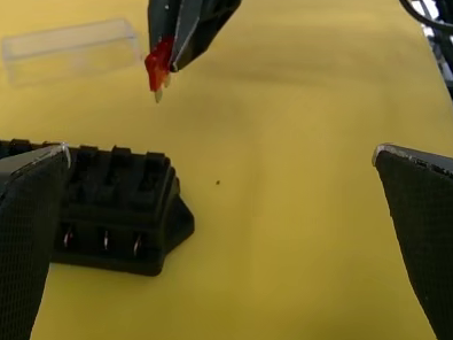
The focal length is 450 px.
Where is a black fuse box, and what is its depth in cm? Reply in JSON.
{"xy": [124, 216], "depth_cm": 17.0}
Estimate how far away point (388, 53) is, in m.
0.331
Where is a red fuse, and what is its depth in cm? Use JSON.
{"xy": [157, 61], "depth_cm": 15.6}
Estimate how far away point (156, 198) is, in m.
0.177
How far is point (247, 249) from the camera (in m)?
0.188
